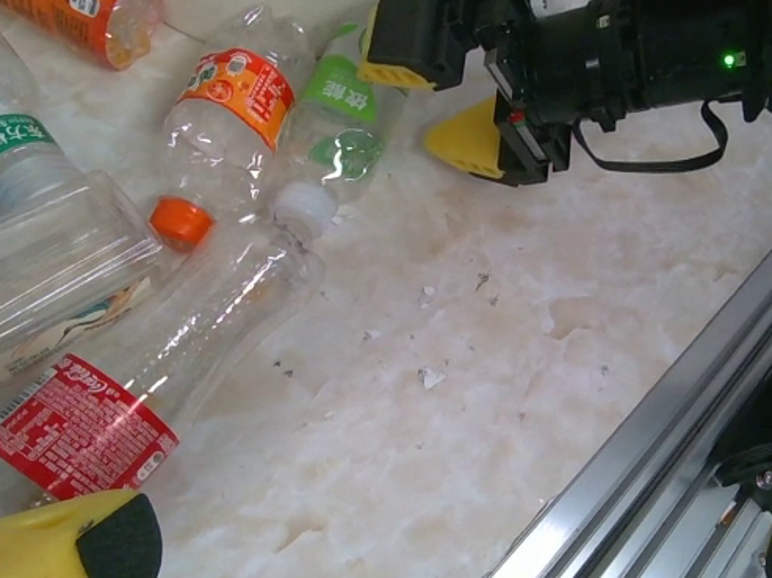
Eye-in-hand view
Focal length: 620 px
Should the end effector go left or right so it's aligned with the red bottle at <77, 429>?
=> Measured against the claw, the red bottle at <77, 429> lies left.
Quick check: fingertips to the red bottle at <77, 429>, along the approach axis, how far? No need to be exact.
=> Along where the gripper points, the separation between its tips and the red bottle at <77, 429> is 0.12 m.
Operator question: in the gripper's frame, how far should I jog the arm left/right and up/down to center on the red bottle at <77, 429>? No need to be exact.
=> The in-plane displacement from the gripper axis to the red bottle at <77, 429> amounts to 0.15 m left and 0.08 m down.
